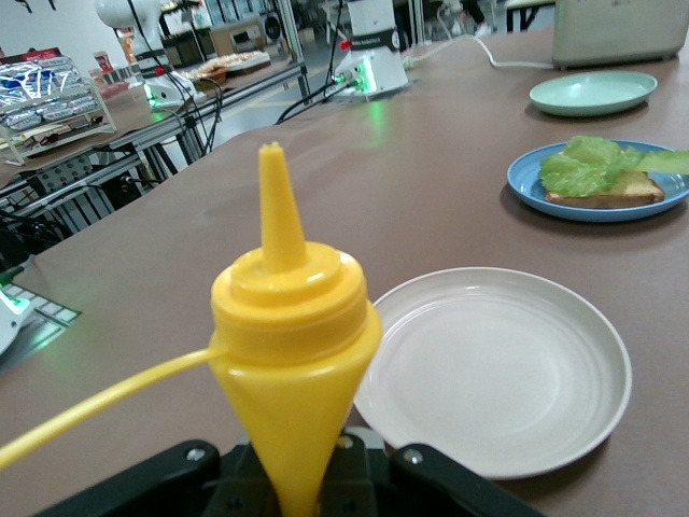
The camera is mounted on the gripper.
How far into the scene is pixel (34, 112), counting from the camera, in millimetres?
Approximately 1262 mm.
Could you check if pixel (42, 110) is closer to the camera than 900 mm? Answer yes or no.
No.
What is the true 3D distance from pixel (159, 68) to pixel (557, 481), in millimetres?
Approximately 1787 mm.
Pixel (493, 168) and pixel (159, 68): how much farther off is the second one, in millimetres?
Approximately 960 mm.
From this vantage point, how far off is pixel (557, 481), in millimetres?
Approximately 247 mm.
